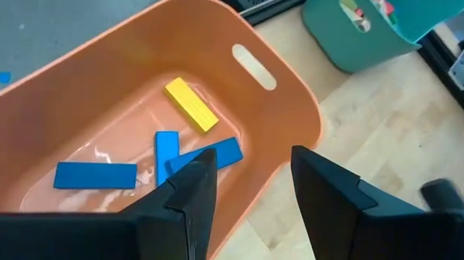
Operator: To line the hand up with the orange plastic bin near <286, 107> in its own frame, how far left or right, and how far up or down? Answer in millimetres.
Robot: The in-plane displacement from the gripper axis to the orange plastic bin near <286, 107> amounts to 49 millimetres right and 26 millimetres down.
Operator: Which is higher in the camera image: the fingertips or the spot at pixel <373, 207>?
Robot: The fingertips are higher in the camera image.
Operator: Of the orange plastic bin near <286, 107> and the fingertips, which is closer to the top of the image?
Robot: The orange plastic bin near <286, 107> is nearer the top of the image than the fingertips.
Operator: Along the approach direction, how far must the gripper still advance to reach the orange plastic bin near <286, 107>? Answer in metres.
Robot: About 0.158 metres.
